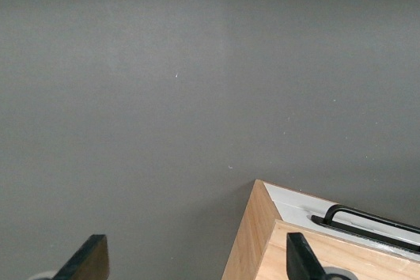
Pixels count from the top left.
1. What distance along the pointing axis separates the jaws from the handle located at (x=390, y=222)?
28.1 centimeters
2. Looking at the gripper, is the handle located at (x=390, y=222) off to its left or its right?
Right
